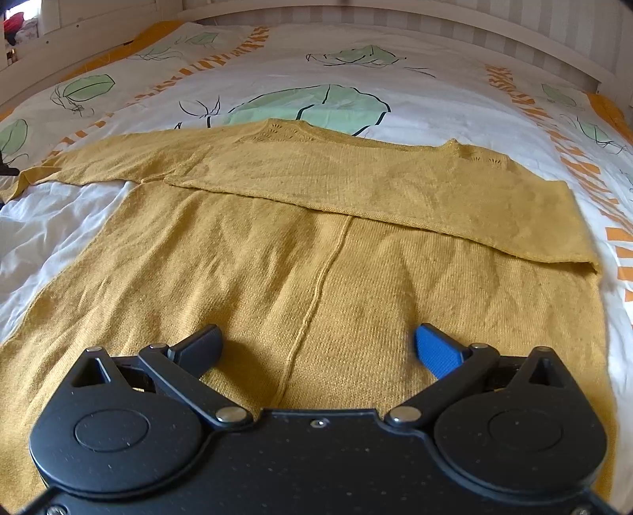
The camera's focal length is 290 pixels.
Comparing the leaf-print duvet at pixel [435, 94] and the spot at [206, 212], the smaller distance from the camera belongs to the spot at [206, 212].
The range from the camera to the mustard sweater at pixel [317, 237] is 18.2cm.
Measured from the camera, the spot at [281, 75] is 50.8cm away.
The spot at [402, 98] has a depth from the camera of 39.1cm.
The estimated distance from the spot at [406, 77] to the leaf-print duvet at pixel [435, 94] is 12.1cm.
The distance between the lens and the spot at [187, 178] is 23.4cm.
